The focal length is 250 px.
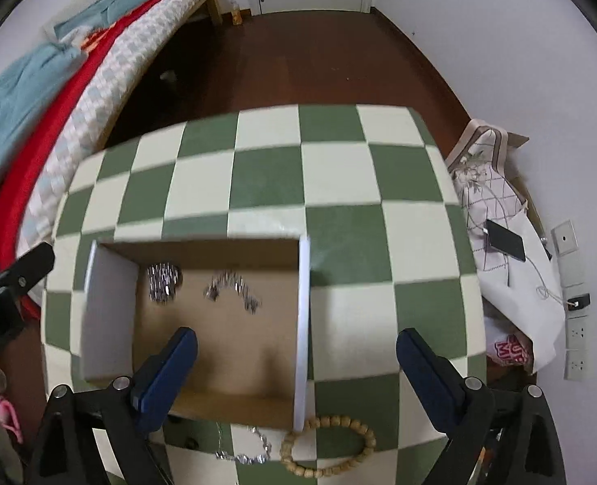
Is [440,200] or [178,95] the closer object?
[440,200]

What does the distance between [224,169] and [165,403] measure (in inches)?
9.30

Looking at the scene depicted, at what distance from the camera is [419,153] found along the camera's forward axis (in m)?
0.26

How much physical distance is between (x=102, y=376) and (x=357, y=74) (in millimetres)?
1304

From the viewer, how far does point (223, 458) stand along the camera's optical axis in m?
0.16

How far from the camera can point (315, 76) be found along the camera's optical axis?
958mm

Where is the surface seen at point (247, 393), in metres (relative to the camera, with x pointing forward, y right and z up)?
(0.181, -0.043, -0.126)

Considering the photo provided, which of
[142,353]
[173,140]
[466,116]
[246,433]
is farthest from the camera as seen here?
[466,116]

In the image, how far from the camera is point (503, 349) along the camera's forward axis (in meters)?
0.42

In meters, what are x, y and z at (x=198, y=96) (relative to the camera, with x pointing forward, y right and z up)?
(0.954, -0.458, 0.685)

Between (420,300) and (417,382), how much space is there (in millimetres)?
139

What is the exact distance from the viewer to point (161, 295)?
0.21 meters

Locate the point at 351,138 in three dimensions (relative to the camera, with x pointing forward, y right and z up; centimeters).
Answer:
(26.5, 6.0, 11.9)

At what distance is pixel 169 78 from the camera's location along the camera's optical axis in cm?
101.2

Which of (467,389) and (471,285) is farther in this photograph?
(471,285)

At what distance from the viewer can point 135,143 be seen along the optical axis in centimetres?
28.7

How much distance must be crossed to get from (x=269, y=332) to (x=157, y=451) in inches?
7.35

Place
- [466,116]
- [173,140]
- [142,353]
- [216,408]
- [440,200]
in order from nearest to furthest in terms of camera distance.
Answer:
[216,408]
[142,353]
[440,200]
[173,140]
[466,116]

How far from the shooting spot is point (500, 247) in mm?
446

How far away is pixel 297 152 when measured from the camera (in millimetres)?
260

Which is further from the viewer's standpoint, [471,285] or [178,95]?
[178,95]

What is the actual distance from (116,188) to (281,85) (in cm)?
92.9

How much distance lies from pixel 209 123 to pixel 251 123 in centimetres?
5.9
